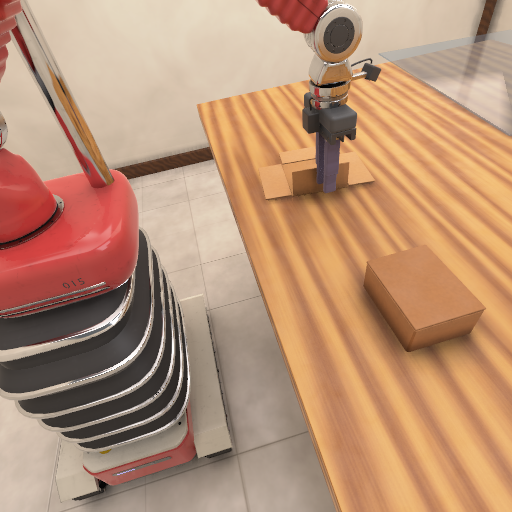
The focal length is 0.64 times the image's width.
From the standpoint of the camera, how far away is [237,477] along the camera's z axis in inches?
40.52

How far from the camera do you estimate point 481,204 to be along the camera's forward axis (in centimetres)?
66.0

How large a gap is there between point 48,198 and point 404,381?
68.4 cm

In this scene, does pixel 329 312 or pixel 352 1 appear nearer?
pixel 329 312

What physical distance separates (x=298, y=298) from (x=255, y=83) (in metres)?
2.09

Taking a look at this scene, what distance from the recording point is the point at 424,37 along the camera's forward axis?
231.5 cm

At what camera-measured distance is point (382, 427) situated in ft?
1.32

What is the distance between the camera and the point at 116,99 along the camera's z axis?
2.10 metres

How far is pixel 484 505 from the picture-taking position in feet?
1.11

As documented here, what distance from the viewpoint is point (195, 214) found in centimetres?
202.0

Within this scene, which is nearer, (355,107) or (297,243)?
(297,243)

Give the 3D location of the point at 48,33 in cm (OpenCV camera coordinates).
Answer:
(-112.2, -120.3, 180.5)

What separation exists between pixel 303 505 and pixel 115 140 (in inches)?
89.06

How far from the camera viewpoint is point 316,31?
0.48 meters

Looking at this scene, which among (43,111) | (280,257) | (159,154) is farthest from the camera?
(159,154)

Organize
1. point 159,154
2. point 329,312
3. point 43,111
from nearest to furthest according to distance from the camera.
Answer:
1. point 329,312
2. point 43,111
3. point 159,154

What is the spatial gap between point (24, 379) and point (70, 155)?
1.99 meters

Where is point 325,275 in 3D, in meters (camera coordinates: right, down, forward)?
(0.121, 0.034, 0.580)

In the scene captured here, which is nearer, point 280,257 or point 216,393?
point 280,257

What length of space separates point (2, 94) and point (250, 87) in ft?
4.85

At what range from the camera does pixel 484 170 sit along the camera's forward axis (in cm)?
73.7

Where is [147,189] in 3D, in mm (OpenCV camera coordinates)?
(-744, -456, 2291)

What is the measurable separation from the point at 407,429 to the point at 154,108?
7.547 feet
